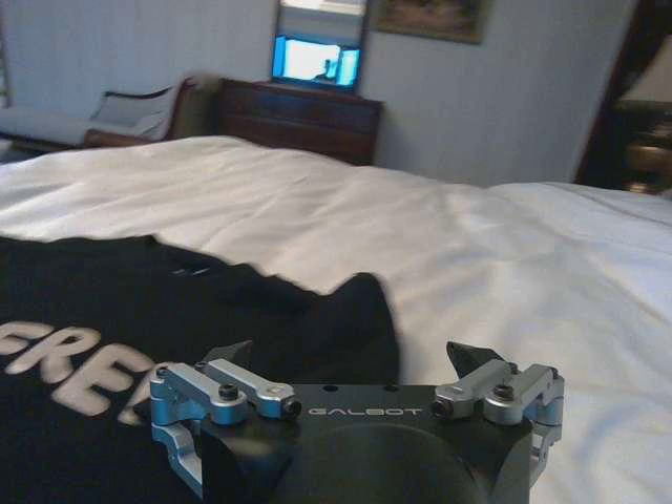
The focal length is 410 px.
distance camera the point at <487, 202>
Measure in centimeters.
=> The point at <487, 202> sits about 102.2 cm away.
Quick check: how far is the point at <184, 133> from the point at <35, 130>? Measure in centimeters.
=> Roughly 107.6 cm.
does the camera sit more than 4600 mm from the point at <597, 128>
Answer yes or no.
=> No
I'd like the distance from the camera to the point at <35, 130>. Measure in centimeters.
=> About 289.9 cm.
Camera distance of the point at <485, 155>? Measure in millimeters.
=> The point at <485, 155> sits about 3227 mm away.
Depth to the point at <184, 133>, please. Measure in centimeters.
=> It's about 287.3 cm away.
